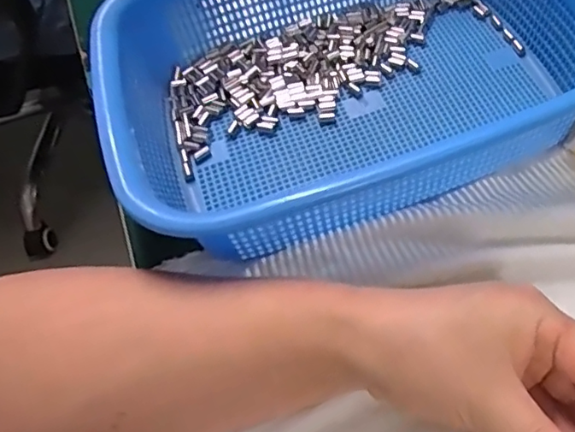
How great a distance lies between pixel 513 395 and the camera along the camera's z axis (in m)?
0.208

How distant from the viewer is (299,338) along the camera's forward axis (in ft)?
0.793

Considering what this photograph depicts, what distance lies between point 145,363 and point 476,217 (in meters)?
0.174

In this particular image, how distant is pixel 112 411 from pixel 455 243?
180mm

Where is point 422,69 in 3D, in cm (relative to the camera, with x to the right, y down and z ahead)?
(9.5, -10.3, 37.5)

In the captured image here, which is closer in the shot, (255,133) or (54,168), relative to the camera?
(255,133)

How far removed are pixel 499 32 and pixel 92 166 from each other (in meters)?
1.095

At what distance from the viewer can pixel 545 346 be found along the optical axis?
0.218 m

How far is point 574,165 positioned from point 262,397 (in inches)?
8.88

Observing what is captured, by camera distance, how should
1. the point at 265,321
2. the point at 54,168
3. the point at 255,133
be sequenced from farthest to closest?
the point at 54,168, the point at 255,133, the point at 265,321

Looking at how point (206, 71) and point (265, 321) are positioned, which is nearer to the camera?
point (265, 321)

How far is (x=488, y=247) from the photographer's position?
0.298 meters

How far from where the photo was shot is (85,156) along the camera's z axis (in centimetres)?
131.8

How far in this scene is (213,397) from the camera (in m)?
0.260

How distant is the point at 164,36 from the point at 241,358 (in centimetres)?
23.2

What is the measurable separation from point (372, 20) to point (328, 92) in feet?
0.243

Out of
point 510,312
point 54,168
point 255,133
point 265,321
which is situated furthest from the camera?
point 54,168

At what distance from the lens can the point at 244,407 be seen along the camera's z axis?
26.1cm

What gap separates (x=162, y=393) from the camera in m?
0.259

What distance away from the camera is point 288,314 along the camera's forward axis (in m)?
0.245

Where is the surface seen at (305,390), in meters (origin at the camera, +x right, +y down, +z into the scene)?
(0.010, 0.075, 0.256)

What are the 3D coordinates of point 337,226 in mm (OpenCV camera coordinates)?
(29, 5, 311)
